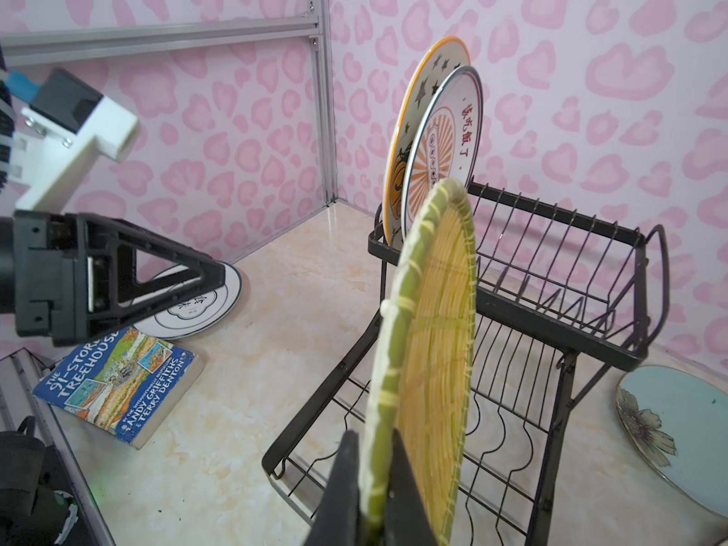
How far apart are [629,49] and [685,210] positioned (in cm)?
23.9

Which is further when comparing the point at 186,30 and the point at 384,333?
the point at 186,30

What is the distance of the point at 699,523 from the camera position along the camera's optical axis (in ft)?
1.178

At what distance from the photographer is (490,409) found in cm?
45.8

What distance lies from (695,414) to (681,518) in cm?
16.0

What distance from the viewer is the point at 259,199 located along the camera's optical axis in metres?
0.788

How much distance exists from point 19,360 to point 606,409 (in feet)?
3.118

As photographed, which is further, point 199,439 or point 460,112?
point 199,439

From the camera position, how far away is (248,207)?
0.774 m

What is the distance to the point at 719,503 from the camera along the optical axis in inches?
14.65

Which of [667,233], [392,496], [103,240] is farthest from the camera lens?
[667,233]

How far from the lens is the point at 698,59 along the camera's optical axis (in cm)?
39.1

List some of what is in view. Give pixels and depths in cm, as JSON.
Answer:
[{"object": "yellow woven plate", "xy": [435, 331], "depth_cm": 14.6}]

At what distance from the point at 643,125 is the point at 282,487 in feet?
2.287

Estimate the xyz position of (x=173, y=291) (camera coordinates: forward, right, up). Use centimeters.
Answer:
(19.6, -12.1, -1.1)

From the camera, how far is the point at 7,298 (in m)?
0.177

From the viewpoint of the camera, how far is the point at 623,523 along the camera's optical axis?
0.359 meters

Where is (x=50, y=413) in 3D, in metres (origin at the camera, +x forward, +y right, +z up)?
(0.454, -0.460, -0.193)
